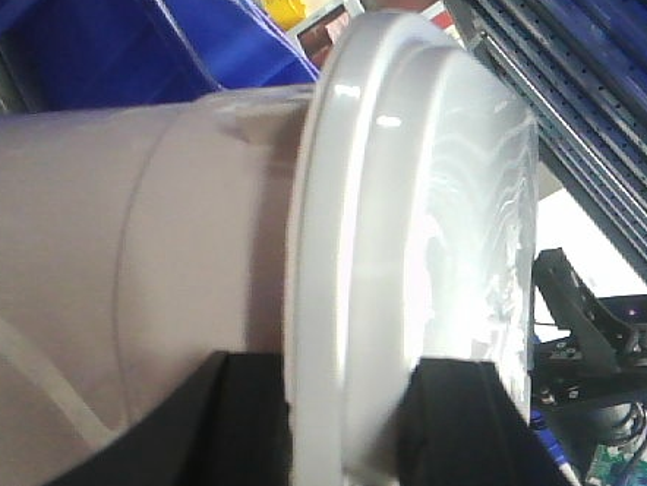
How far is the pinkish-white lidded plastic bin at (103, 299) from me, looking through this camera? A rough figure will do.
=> 14 centimeters.
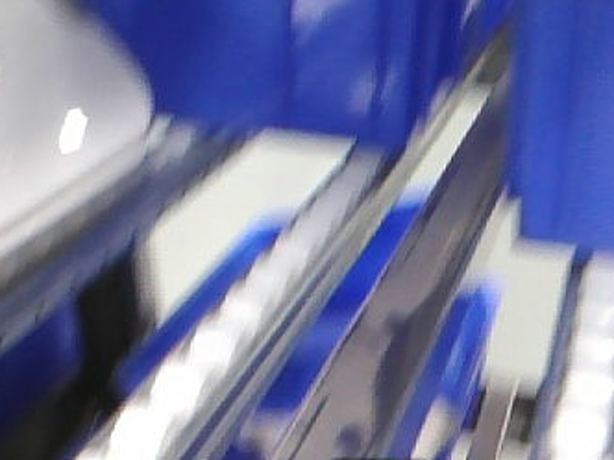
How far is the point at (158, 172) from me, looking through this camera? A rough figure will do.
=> 66 centimeters.
